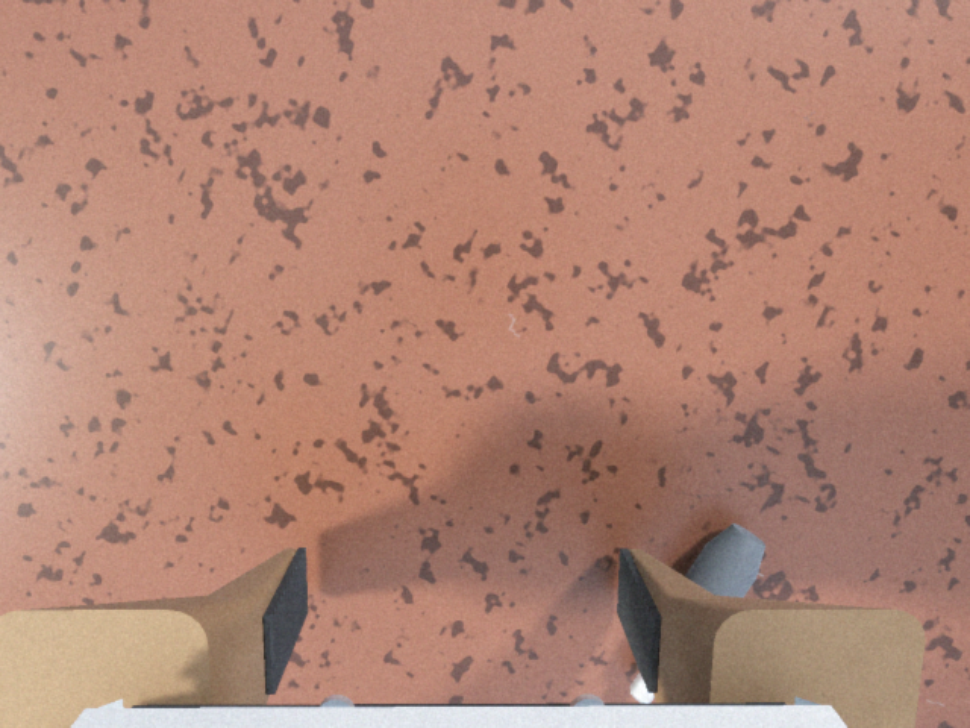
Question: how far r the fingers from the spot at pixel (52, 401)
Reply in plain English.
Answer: 9.6 centimeters, roughly.

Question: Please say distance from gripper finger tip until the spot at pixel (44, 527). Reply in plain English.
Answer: I'd put it at 9.2 centimeters.

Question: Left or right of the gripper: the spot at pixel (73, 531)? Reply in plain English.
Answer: I'm going with left.

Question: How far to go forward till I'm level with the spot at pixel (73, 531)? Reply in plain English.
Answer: About 0.5 centimeters along the axis.

